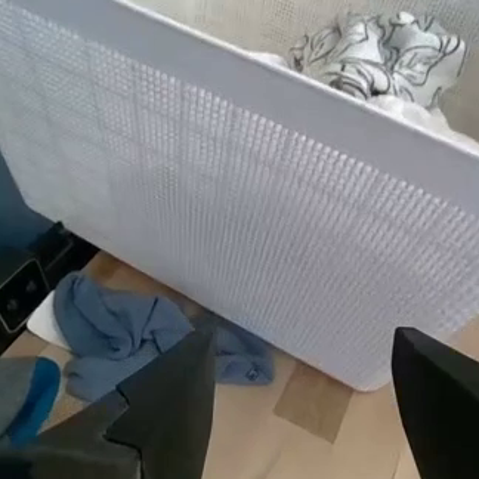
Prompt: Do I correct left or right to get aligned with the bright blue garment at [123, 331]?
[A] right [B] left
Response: B

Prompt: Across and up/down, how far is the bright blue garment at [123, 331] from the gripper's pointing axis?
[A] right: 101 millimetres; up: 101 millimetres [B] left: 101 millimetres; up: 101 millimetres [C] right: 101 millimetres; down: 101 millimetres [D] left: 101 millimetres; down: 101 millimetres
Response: D

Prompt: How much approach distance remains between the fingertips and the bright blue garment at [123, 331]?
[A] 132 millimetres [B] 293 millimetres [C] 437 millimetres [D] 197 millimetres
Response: D

